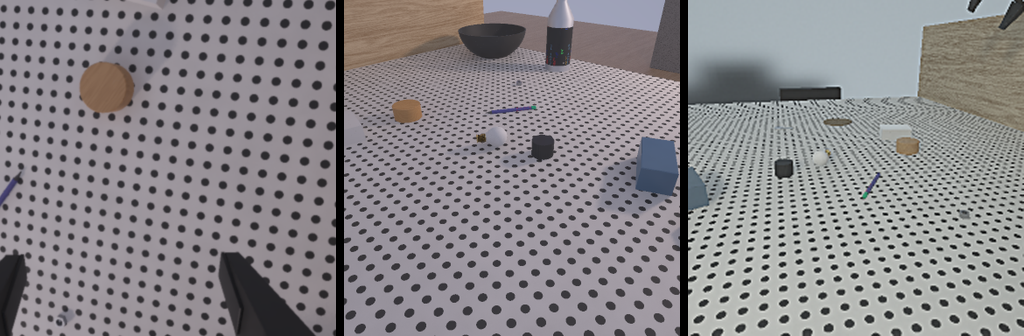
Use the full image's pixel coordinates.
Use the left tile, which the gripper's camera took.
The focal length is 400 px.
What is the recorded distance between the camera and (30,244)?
1.529ft

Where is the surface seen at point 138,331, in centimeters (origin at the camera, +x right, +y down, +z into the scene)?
(-3.4, 17.8, 45.3)

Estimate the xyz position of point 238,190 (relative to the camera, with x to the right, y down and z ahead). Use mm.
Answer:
(68, 21, 403)

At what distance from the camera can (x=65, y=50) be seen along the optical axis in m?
0.416

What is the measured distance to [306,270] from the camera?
15.84 inches

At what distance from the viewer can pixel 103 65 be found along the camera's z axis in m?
0.383

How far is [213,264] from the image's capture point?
0.422 metres

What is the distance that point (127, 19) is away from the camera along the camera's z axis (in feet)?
1.298

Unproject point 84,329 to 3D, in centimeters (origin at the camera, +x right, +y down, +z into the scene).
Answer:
(-9.7, 18.5, 46.9)

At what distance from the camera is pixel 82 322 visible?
46.8 centimetres

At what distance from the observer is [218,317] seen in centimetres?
43.0

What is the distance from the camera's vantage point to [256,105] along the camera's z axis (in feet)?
1.263
